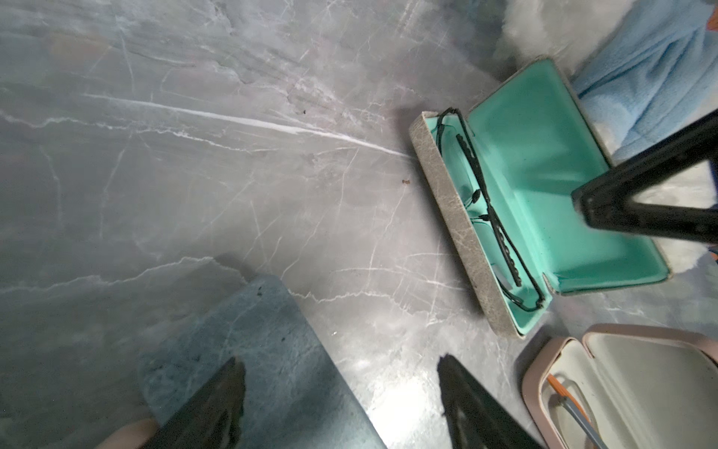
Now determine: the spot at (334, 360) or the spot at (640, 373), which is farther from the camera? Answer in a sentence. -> Between the spot at (334, 360) and the spot at (640, 373), the object deeper in the scene is the spot at (640, 373).
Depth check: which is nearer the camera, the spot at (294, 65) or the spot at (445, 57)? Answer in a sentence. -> Checking the spot at (294, 65) against the spot at (445, 57), the one with less depth is the spot at (294, 65).
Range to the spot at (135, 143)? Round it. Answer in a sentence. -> The spot at (135, 143) lies at roughly 15 cm from the camera.
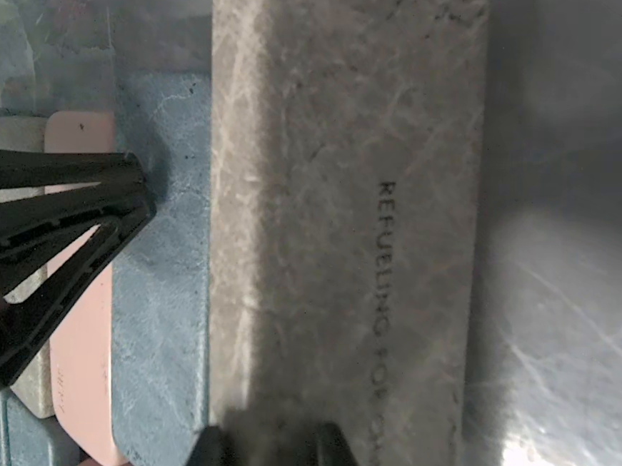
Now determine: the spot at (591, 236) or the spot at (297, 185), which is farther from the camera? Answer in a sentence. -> Between the spot at (591, 236) and the spot at (297, 185), the object deeper in the scene is the spot at (591, 236).
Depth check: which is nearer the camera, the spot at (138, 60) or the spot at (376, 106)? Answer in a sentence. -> Checking the spot at (138, 60) against the spot at (376, 106), the one with less depth is the spot at (376, 106).
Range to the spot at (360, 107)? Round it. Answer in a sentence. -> The spot at (360, 107) lies at roughly 10 cm from the camera.
